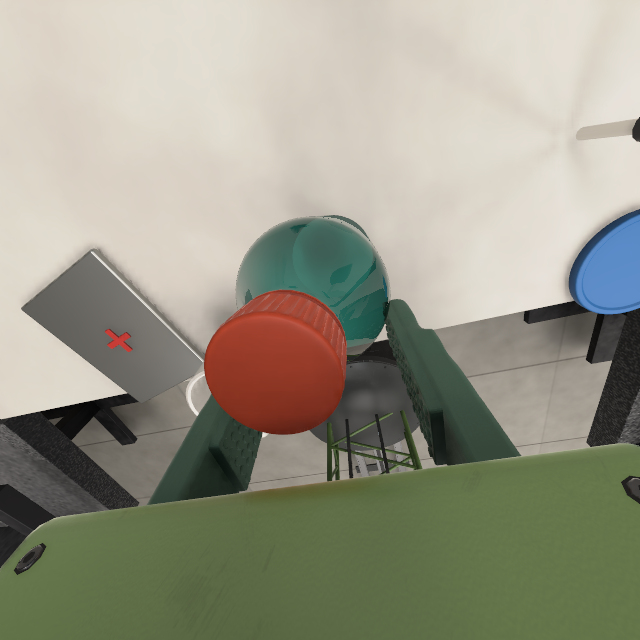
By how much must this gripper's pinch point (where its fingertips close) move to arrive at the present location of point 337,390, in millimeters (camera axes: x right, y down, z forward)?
(-1, 12, -88)

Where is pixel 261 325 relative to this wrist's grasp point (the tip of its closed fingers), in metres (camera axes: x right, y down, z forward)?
(-0.017, -0.002, -0.092)

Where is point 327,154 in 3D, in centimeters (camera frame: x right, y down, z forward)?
(0.6, -13.0, 21.2)

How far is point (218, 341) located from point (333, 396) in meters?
0.027

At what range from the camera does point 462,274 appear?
25.7cm

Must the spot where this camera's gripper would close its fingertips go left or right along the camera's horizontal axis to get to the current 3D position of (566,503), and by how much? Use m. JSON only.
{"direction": "right", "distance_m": 0.027}

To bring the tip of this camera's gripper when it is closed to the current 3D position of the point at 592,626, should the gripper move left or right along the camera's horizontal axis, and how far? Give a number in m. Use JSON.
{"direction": "right", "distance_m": 0.021}

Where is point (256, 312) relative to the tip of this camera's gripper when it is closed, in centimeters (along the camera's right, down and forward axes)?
(-1.8, -0.5, -9.2)

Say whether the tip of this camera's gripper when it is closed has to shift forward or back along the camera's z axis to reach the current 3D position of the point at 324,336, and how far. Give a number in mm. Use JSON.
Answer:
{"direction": "back", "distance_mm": 91}

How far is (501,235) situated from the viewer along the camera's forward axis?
0.239m

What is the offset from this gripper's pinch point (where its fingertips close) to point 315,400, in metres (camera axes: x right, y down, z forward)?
(-0.006, 0.014, -0.086)

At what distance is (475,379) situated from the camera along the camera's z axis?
4.271 ft

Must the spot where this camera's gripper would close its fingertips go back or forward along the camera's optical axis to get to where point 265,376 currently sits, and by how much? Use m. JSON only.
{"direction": "back", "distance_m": 0.087}

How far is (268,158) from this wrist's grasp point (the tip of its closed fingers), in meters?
0.155

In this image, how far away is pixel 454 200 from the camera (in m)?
0.226

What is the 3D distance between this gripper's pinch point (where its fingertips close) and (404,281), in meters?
0.145

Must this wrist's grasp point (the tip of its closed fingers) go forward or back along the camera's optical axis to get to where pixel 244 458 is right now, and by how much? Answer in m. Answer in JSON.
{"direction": "back", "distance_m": 0.058}

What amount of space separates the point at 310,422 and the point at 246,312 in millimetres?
29

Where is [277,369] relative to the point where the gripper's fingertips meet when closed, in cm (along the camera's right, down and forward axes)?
(-1.4, 0.7, -8.8)

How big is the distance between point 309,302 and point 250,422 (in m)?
0.032
